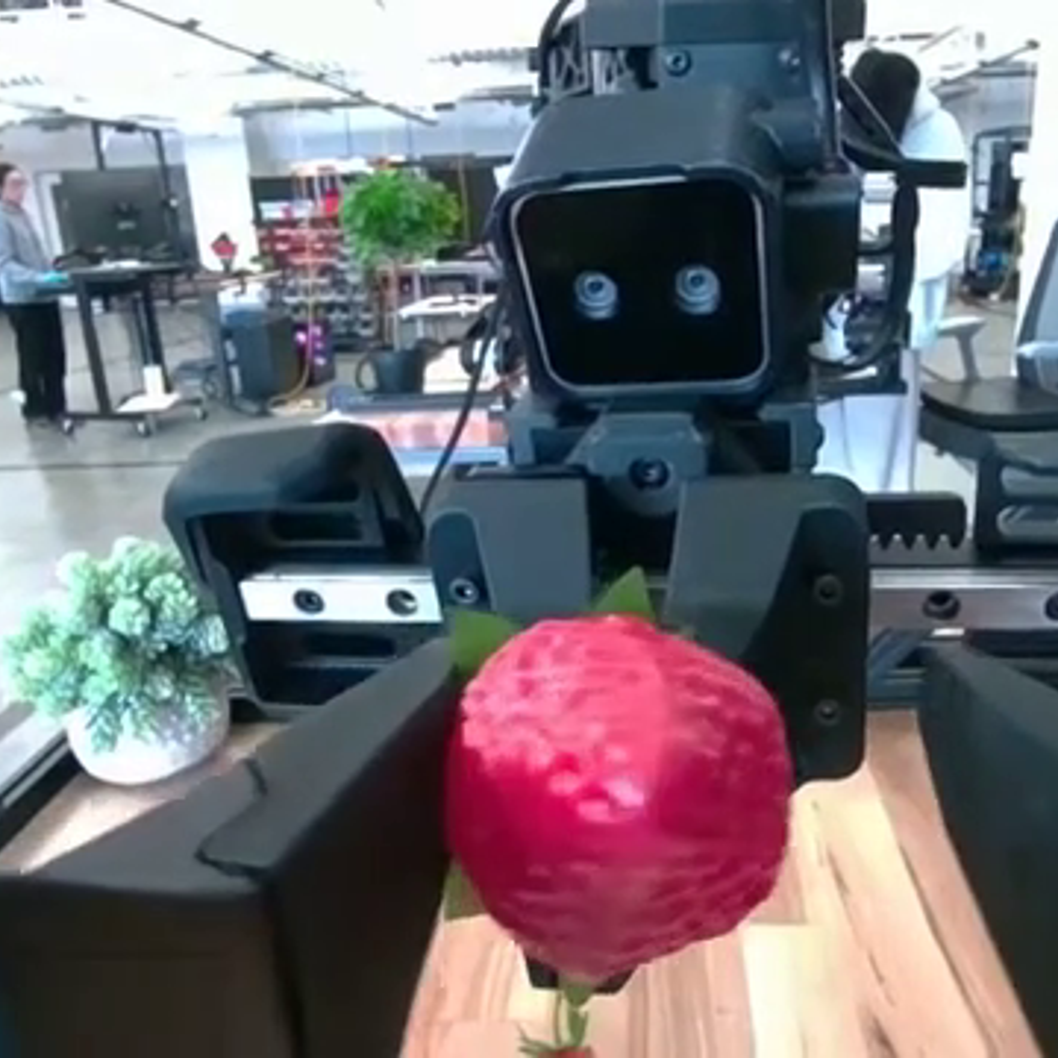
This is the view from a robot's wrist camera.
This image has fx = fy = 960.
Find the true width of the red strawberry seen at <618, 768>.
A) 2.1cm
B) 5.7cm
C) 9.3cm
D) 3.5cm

D

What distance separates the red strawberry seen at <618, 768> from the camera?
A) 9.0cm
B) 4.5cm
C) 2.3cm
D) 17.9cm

A

